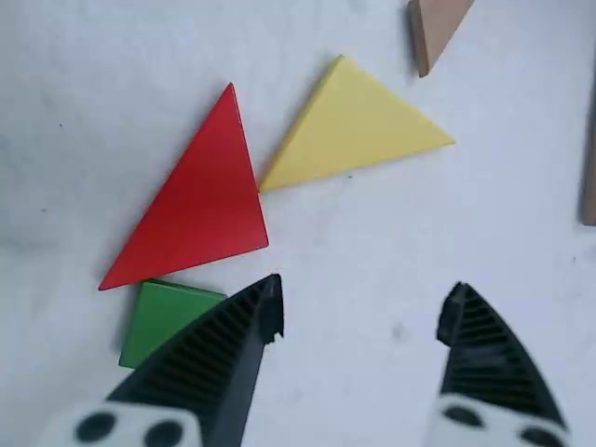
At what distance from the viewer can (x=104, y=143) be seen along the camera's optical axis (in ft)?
0.525

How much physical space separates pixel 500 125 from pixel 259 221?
131 millimetres

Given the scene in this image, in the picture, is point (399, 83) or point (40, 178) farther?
point (399, 83)

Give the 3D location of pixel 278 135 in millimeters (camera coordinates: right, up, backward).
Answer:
(-12, 38, -178)

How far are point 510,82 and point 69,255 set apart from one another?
0.701ft

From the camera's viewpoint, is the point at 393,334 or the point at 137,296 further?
the point at 393,334

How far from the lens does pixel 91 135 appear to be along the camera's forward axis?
15.8 cm

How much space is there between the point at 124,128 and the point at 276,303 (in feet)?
0.310

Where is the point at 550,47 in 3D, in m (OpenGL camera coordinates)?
(0.123, 0.089, -0.213)

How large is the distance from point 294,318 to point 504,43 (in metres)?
0.166

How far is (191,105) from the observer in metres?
0.167

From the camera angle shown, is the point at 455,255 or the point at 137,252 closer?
the point at 137,252

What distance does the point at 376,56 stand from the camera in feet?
0.612

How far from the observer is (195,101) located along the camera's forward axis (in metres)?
0.167

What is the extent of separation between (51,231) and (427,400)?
0.190 metres

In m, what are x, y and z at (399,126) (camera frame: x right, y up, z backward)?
(0.041, 0.044, -0.188)

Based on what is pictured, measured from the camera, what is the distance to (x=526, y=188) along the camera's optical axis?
0.218 m

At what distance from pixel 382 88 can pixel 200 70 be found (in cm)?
7.6

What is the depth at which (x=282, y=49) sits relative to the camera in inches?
6.87

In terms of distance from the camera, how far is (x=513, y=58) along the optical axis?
20.8 cm

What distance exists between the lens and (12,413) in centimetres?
16.2
